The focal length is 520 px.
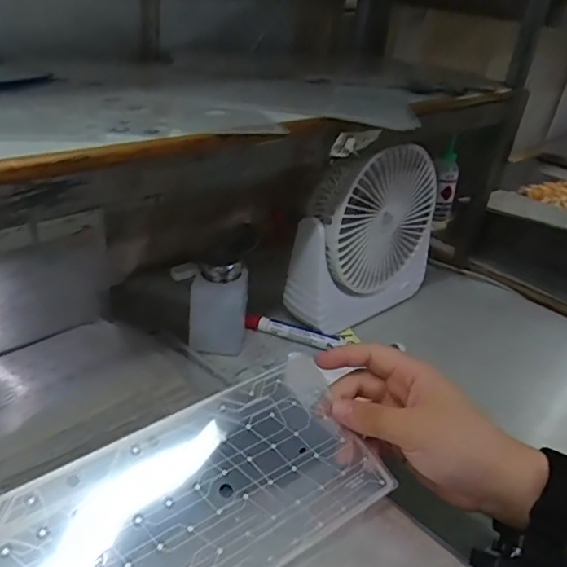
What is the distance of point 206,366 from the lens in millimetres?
508

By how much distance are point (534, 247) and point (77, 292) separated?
2.064ft

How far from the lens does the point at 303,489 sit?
0.336 meters

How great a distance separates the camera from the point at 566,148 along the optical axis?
1656 millimetres

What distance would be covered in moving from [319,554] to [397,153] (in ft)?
1.243

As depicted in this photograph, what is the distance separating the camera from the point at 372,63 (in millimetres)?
760

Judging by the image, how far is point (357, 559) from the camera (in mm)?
319

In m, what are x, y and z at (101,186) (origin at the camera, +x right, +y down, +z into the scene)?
(-0.100, -0.053, 0.288)

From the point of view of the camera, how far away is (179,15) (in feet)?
1.919

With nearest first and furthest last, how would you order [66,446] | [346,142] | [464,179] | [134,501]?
[134,501]
[66,446]
[346,142]
[464,179]

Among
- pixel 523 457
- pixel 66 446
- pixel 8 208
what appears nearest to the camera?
pixel 8 208

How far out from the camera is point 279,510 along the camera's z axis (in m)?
0.324

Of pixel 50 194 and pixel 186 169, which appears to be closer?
pixel 50 194

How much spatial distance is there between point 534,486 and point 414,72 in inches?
26.26

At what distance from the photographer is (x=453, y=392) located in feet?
1.166

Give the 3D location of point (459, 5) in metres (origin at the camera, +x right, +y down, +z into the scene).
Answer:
(0.257, -0.407, 0.765)

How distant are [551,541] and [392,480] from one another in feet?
0.327

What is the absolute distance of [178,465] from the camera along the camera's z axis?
0.324m

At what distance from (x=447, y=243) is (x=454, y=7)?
1.162 ft

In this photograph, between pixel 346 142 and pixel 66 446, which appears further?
pixel 346 142

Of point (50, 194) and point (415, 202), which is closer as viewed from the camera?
point (50, 194)

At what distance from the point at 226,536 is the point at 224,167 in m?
0.234

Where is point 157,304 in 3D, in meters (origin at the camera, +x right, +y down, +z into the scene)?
(-0.151, 0.025, 0.629)
